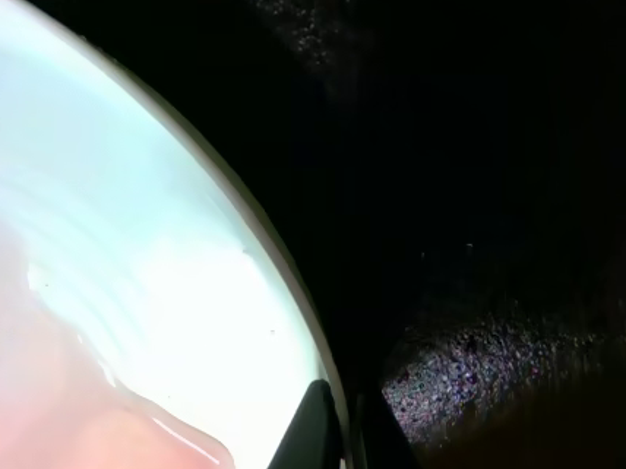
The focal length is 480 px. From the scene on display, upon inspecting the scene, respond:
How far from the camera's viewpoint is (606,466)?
0.10m

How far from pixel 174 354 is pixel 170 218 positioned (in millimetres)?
29

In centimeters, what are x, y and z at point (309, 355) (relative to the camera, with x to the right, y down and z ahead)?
(-0.1, 2.3, 9.0)

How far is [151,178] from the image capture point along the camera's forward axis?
0.08m

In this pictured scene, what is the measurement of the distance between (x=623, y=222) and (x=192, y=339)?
0.267ft

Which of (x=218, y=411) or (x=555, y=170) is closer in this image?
(x=555, y=170)

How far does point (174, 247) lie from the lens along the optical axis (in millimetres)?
89

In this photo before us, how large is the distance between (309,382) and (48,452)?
0.250ft

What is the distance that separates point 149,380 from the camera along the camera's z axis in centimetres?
10.2

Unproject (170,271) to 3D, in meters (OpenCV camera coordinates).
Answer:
(-0.027, 0.007, 0.091)

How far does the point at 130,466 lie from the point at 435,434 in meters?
0.07

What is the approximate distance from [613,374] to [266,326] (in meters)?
0.07

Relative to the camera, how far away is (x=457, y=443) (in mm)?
101

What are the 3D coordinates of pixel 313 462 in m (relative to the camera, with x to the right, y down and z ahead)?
(0.000, 0.031, 0.063)

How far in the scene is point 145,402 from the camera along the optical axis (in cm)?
10.5

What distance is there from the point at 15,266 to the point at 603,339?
0.12m

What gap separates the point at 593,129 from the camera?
0.07 meters

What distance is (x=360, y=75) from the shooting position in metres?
0.08

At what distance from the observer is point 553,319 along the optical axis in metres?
0.09
